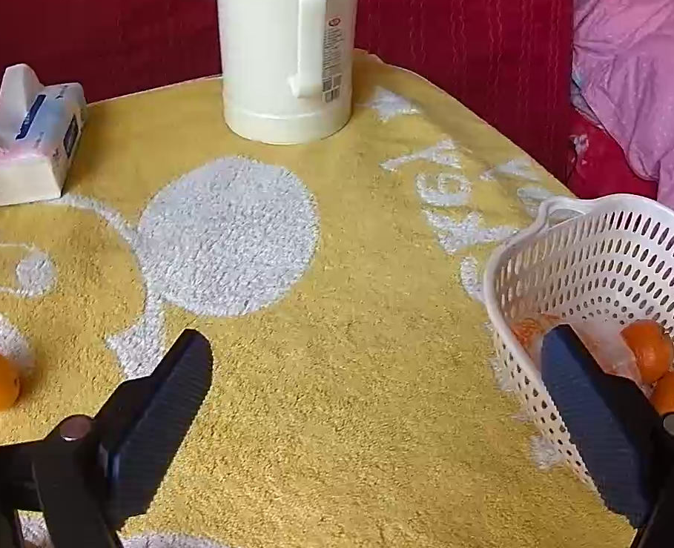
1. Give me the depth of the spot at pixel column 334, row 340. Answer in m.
About 0.260 metres.
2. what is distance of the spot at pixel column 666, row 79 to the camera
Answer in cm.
82.1 centimetres from the camera.
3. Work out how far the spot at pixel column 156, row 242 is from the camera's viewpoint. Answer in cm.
30.1 centimetres from the camera.
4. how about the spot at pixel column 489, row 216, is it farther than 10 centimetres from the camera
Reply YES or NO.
YES
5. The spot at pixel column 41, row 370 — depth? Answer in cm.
Approximately 23.3 centimetres.
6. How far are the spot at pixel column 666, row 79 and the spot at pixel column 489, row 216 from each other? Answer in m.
About 0.940 metres, straight-line.
